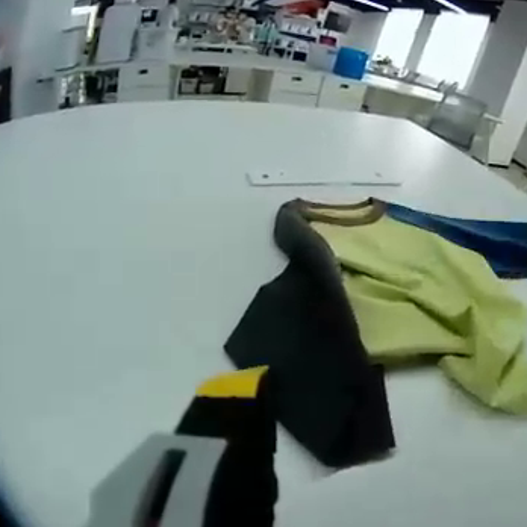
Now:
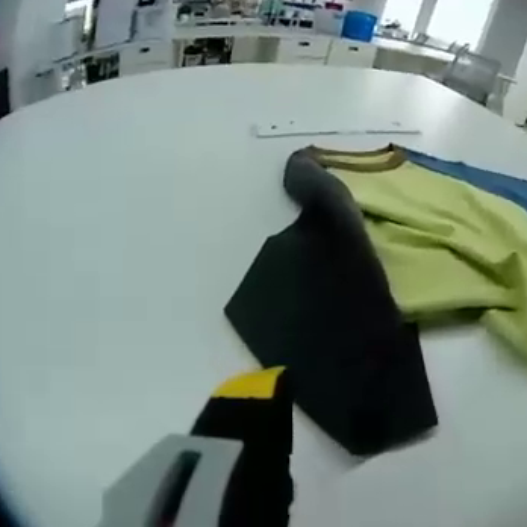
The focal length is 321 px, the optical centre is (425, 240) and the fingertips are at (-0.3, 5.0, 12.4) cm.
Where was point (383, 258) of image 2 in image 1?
[356, 308]
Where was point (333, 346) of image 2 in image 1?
[313, 379]
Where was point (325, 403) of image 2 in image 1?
[305, 422]
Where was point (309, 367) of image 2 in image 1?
[292, 394]
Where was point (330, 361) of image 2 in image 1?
[310, 391]
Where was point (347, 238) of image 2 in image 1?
[326, 290]
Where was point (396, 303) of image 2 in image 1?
[365, 348]
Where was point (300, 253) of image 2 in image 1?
[286, 301]
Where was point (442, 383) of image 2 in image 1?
[402, 415]
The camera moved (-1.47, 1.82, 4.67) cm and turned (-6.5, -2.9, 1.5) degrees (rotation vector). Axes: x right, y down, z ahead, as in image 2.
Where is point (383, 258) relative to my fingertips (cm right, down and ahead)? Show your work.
In image 1: (356, 308)
Lens distortion: too large to triangulate
Estimated depth ≈ 25.8 cm
Right of the camera = (x − centre x) × depth / focal length = (383 − 425) × 25.8 / 321 = -3.4 cm
Down from the camera = (y − centre y) × depth / focal length = (258 − 240) × 25.8 / 321 = 1.4 cm
Offset = (right, down, depth) − fingertips = (-3.4, 1.4, 25.8) − (-0.3, 5.0, 12.4) = (-3.1, -3.6, 13.4) cm
Between the fingers? no
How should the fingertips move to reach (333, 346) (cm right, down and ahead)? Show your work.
In image 1: (313, 379)
Lens distortion: too large to triangulate
Estimated depth ≈ 18.0 cm
Right of the camera ≈ -5.5 cm
Down from the camera ≈ 6.4 cm
Offset = (right, down, depth) − fingertips = (-5.5, 6.4, 18.0) − (-0.3, 5.0, 12.4) = (-5.2, 1.4, 5.6) cm
Between the fingers? no
